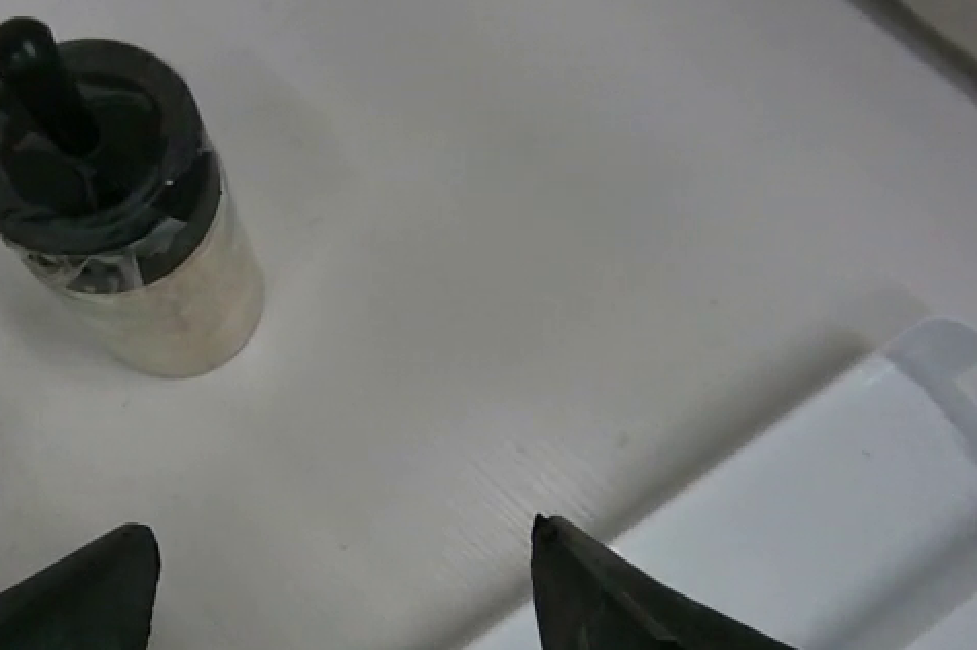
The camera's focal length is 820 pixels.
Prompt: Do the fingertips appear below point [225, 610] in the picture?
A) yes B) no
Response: B) no

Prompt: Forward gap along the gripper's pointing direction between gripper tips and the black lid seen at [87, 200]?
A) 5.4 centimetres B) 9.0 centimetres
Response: B) 9.0 centimetres

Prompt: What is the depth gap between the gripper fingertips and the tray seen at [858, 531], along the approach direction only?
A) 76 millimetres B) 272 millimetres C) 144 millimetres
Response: A) 76 millimetres

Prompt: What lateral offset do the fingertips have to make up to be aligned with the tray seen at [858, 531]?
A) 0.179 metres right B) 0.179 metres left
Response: A) 0.179 metres right

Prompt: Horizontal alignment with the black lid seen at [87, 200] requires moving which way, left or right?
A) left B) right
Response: A) left

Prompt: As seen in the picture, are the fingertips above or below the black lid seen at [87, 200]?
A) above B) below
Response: B) below

